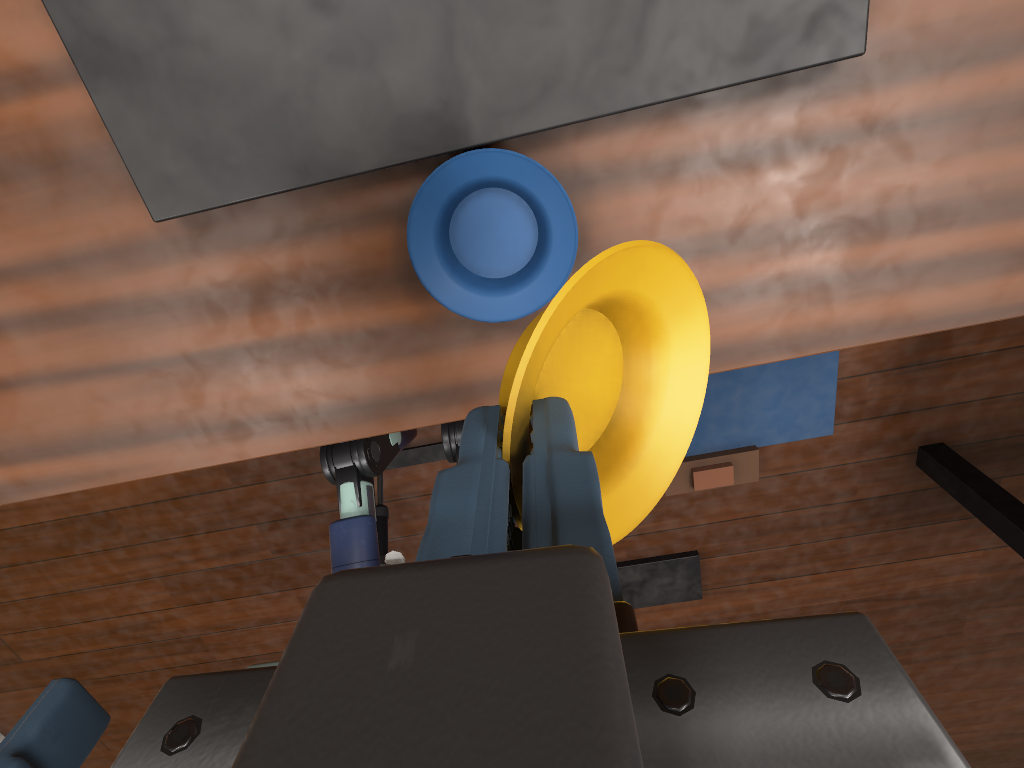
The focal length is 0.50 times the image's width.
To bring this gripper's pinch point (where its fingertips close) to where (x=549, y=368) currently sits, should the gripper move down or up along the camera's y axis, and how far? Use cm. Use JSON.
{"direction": "up", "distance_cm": 2.2}

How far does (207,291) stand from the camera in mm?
349

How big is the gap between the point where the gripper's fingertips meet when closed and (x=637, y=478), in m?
0.055

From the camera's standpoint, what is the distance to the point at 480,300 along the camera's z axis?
32.8 centimetres

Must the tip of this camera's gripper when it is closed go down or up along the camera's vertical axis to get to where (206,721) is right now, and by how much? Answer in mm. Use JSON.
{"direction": "down", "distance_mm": 26}

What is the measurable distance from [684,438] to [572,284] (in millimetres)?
93

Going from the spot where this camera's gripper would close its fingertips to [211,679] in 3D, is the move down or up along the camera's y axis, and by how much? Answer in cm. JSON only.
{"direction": "down", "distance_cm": 2.4}

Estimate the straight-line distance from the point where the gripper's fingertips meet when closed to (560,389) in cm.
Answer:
2.5

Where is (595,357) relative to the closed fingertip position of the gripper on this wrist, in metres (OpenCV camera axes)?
(0.025, -0.026, 0.025)

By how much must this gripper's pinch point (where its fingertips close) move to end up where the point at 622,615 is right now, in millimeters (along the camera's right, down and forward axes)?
(13, 18, -77)

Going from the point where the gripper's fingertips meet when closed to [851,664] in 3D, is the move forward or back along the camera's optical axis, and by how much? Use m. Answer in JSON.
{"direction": "back", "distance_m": 0.097}

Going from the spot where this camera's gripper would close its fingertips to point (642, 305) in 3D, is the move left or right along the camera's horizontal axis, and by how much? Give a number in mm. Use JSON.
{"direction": "right", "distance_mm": 39}

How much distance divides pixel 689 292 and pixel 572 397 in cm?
5.2

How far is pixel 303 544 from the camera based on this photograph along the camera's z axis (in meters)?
1.500

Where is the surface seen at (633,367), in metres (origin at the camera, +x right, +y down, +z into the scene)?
(0.045, -0.006, 0.193)

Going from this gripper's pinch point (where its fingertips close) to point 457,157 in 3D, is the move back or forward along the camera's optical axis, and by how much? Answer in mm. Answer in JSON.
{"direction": "forward", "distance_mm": 129}

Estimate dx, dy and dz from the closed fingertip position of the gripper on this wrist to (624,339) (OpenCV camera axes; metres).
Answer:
(0.037, -0.033, 0.031)

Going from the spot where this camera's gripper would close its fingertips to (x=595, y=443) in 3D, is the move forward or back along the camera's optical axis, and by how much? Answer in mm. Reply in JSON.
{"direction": "forward", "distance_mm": 37}

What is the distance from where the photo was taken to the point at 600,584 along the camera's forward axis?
5.0 centimetres
